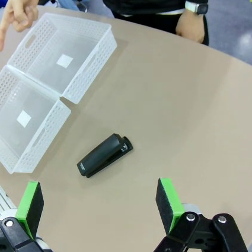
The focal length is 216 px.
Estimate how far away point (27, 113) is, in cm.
61.1
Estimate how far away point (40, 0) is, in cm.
186.8
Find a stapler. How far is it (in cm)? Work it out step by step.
Location: (104, 156)
Endpoints: (79, 170), (127, 138)
Size in pixels = √((127 - 79)² + (170 - 138)²) = 58 px
Physical size ≈ 11.9 cm
Distance from the camera = focal length · physical size / size in pixels = 216 · 11.9 / 58 = 44.3 cm
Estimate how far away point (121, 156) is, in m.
0.443
